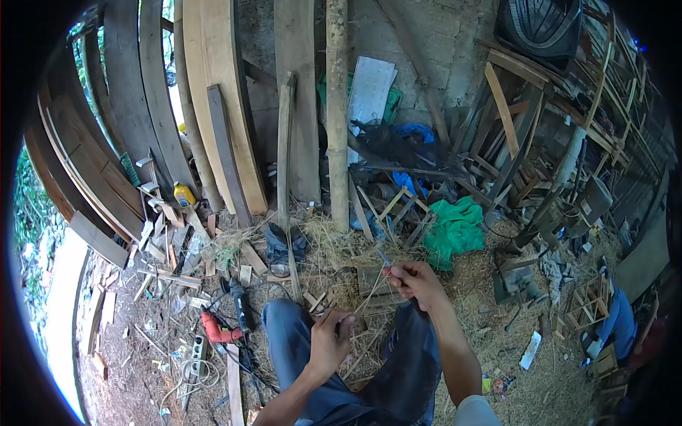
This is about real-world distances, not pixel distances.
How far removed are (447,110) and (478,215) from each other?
0.832 meters

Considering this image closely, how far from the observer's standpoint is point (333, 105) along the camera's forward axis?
75.1cm

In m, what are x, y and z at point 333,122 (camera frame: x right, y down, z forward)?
(-0.063, -0.377, 0.792)

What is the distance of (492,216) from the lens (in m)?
1.175

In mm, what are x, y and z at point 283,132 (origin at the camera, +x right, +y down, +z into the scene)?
(-277, -362, 838)

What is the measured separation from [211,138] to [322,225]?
67.1 cm

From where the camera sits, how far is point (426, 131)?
1351mm

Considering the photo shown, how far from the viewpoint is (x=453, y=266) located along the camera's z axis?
989 mm

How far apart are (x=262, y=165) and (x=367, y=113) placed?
2.165 feet

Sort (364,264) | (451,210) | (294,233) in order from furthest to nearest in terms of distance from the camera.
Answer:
(294,233) > (451,210) > (364,264)

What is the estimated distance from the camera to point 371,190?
49.62 inches

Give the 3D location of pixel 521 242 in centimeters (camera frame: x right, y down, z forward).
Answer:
(83.3, 11.2, 81.2)

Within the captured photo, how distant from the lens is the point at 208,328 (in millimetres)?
739

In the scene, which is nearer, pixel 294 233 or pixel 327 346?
pixel 327 346

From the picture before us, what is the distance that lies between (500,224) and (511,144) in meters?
0.536

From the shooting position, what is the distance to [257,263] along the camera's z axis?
0.967m

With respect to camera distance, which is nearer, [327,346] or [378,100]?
[327,346]

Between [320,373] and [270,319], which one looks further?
[270,319]

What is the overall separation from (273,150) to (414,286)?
3.936 ft

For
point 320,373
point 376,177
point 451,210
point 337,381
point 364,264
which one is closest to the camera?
point 320,373

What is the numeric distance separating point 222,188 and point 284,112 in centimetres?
50.6

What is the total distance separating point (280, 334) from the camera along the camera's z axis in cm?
42.1

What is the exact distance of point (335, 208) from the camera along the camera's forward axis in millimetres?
1000
